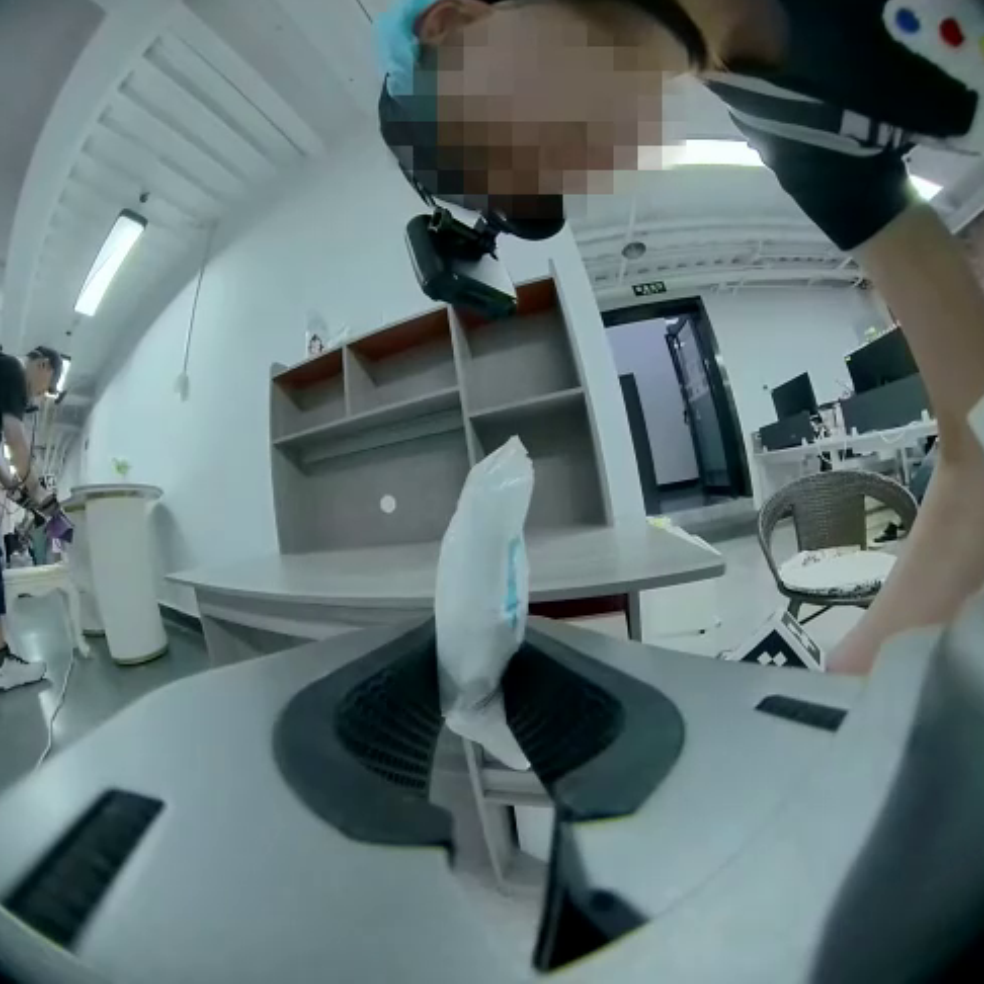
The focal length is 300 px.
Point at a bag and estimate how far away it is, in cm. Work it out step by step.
Position in the image: (480, 582)
Edge pixels: (435, 601), (526, 603)
Apparent size = sqrt((526 - 435)^2 + (603 - 601)^2) = 91 px
Real size ≈ 2.8 cm
Distance from the camera = focal length * real size / apparent size = 300 * 2.8 / 91 = 9.2 cm
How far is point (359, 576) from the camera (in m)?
0.454
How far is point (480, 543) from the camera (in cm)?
8.6
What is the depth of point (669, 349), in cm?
358.0
